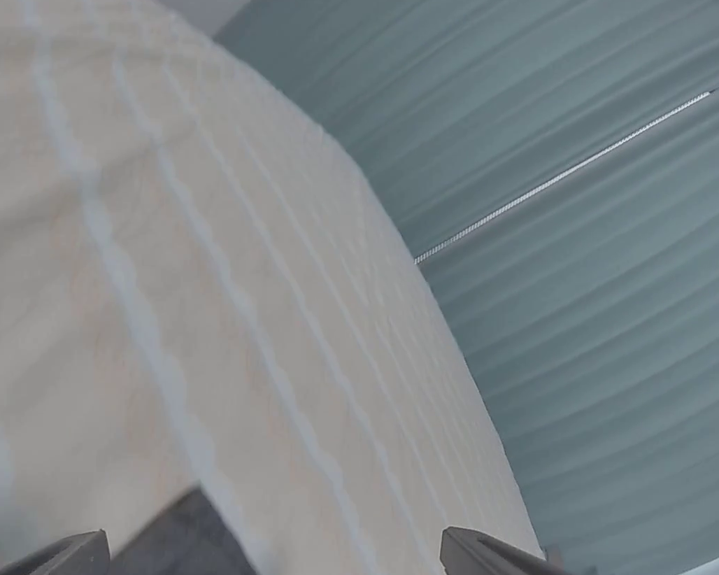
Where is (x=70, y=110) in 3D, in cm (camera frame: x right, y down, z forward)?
(-15.2, -10.9, 15.7)

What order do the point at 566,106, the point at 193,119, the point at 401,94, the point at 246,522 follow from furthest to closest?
the point at 401,94 → the point at 566,106 → the point at 193,119 → the point at 246,522

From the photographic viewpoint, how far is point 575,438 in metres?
1.25

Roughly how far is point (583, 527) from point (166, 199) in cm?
177.7

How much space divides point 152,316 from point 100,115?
14.2 centimetres

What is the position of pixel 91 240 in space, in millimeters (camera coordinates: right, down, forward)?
(-112, -25, 129)

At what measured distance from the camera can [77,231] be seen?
0.12 metres

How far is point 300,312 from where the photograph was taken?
0.27 meters

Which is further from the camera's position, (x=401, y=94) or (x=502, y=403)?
(x=401, y=94)

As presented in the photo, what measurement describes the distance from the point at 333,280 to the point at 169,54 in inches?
12.07

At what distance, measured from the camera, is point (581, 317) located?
126.5cm

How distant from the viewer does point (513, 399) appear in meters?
1.33

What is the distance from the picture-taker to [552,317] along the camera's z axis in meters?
1.30

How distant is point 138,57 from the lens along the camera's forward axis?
26.8 centimetres

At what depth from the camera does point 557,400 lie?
1.28 metres

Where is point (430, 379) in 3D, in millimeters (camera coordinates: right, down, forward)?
(109, 133, 537)

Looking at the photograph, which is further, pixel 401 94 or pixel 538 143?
pixel 401 94

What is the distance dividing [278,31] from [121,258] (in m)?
2.00

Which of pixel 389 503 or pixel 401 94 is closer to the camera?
pixel 389 503

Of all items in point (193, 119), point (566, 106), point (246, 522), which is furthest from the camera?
point (566, 106)

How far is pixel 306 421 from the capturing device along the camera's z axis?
201 millimetres

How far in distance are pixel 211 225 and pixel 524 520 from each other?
1077mm

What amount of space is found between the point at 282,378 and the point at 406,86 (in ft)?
5.12
